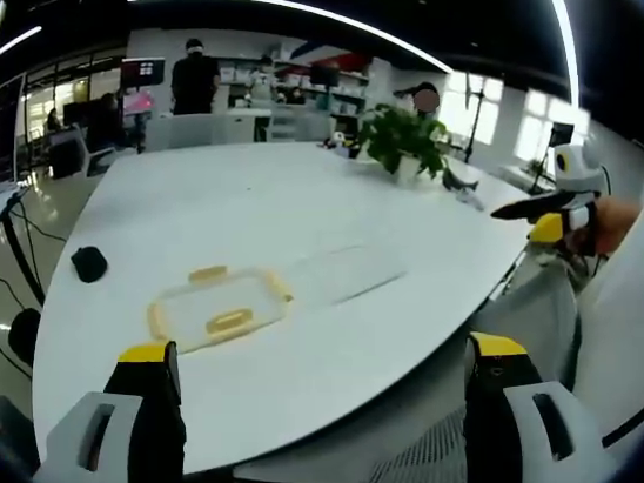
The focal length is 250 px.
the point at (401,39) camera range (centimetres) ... 373.1
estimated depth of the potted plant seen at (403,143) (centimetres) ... 81.2
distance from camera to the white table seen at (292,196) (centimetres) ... 66.4
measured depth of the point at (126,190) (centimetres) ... 56.9
